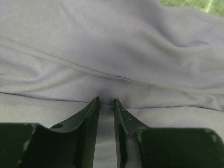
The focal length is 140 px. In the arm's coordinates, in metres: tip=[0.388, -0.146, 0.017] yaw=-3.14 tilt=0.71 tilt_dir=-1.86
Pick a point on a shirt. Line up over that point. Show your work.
Shirt: pixel (112, 46)
Spot straight below the gripper: (104, 98)
Offset right in the picture: about 0.007 m
Offset up in the picture: about 0.059 m
Picture right, in the arm's axes = (cos(yaw), sin(yaw)) = (cos(-3.14), sin(-3.14)) = (-1.000, -0.002)
Picture up, in the arm's axes = (-sin(yaw), cos(yaw)) = (0.002, -1.000)
Move = offset right * picture right + offset up * picture up = 0.007 * (-1.000, -0.002) + 0.059 * (0.002, -1.000) = (-0.007, -0.059) m
Goal = tip + move = (0.388, -0.146) + (-0.007, -0.059) = (0.381, -0.205) m
Length of the move = sqrt((-0.007)^2 + (-0.059)^2) = 0.059 m
Lined up before moving (within 0.02 m)? 0.059 >= 0.02, so no
